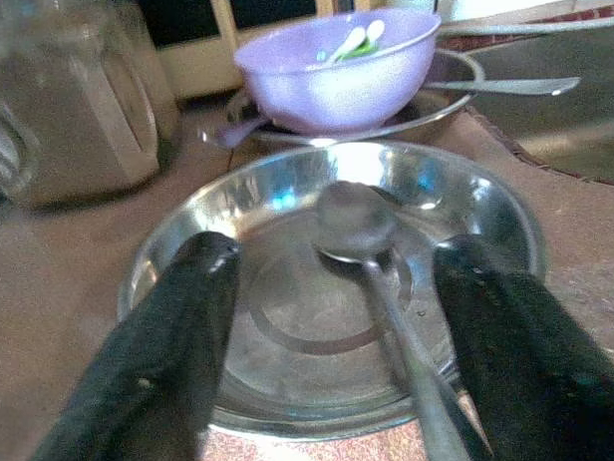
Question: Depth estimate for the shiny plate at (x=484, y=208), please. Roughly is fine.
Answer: Around 17 cm.

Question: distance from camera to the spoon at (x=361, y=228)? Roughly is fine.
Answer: Around 18 cm.

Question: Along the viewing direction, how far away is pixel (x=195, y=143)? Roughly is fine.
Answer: Around 34 cm.

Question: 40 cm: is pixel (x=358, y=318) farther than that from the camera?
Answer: Nope.

